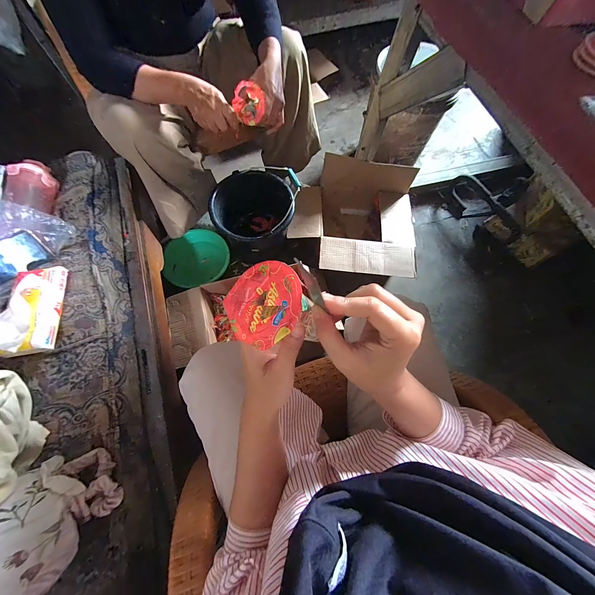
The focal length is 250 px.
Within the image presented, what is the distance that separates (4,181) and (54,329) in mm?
380

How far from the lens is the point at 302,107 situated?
0.734m

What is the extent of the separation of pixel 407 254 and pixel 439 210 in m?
0.397

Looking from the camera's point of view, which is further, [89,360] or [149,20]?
[149,20]

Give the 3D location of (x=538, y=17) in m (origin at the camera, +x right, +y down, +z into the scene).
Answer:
(0.339, -0.394, 0.354)

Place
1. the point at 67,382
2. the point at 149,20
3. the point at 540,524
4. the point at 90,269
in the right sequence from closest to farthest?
1. the point at 540,524
2. the point at 67,382
3. the point at 90,269
4. the point at 149,20

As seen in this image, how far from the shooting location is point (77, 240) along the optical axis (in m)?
0.591

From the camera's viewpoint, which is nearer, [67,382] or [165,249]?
[67,382]

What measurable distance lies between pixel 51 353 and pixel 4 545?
0.986 feet

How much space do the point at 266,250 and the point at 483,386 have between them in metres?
0.779

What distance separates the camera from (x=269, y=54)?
55.1 centimetres

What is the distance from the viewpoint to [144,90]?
0.564m

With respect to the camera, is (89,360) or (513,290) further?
(513,290)

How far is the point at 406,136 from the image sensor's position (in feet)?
3.000

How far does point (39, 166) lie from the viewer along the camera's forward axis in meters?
0.589

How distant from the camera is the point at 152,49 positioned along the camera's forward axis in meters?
0.657

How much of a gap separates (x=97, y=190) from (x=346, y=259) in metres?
0.716

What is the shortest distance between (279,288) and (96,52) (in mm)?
806

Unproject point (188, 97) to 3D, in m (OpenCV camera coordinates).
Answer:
(-0.235, -0.429, 0.539)

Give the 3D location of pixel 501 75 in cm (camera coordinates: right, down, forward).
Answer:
(30.5, -33.3, 37.6)

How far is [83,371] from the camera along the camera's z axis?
1.617 ft

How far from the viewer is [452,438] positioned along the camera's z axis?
258mm

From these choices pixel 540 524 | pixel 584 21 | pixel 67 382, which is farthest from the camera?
pixel 67 382
